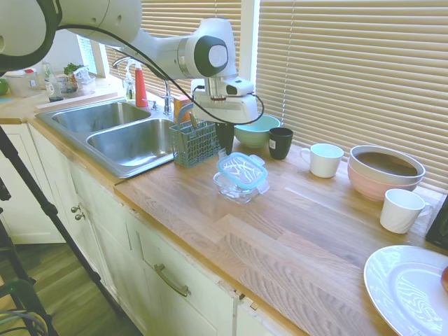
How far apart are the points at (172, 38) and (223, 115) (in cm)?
22.3
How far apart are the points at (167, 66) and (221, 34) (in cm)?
14.4
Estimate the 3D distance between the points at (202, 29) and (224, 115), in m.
0.215
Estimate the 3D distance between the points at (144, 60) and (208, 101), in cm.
20.7
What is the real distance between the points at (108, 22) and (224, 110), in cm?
37.6
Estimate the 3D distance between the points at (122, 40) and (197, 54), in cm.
17.6
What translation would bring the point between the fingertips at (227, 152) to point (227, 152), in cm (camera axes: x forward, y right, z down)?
-1.5, 0.0, 0.1
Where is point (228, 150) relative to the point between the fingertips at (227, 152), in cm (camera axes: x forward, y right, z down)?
-1.7, 0.2, -0.5
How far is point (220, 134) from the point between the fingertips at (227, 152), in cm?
6.0
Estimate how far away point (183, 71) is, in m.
0.606
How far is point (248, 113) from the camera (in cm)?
67.4
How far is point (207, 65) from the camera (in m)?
0.583
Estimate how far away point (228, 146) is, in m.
0.777
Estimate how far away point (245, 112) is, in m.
0.678
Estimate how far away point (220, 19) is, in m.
0.622
